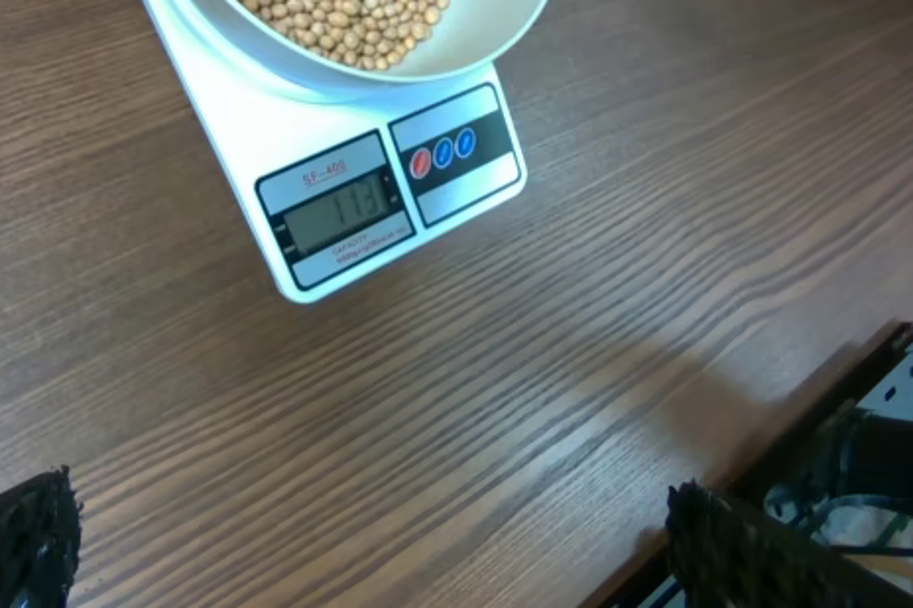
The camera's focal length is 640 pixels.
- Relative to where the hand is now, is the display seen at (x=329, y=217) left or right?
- Easy: left.
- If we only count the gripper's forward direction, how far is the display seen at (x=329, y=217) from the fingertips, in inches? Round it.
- 8 in ahead.
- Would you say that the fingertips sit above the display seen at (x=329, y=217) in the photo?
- No.
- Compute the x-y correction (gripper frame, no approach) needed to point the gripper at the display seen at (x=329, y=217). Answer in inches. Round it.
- The gripper should go 1 in left and 1 in down.
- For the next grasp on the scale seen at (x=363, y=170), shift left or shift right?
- I'd say left.
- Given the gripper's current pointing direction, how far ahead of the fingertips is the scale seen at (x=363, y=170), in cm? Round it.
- The scale seen at (x=363, y=170): 22 cm.
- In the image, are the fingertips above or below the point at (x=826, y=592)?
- The fingertips appear above the point at (x=826, y=592) in the image.
